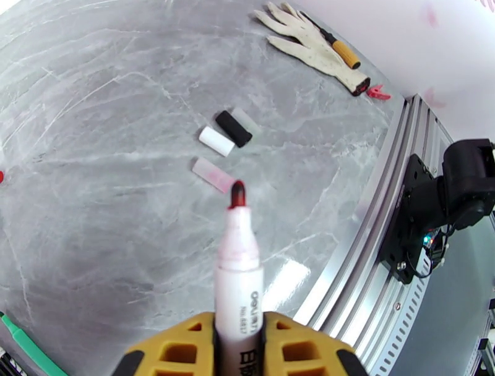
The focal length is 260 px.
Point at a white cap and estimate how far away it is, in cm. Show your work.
Pixel: (210, 137)
Endpoints: (201, 131), (231, 150)
Size in the image = sqrt((231 - 201)^2 + (150 - 131)^2) = 36 px
Physical size: about 3.2 cm
Depth = focal length * physical size / size in the image = 260 * 3.2 / 36 = 23.1 cm
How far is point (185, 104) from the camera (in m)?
0.246
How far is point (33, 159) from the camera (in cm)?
18.1
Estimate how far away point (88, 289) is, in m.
0.169
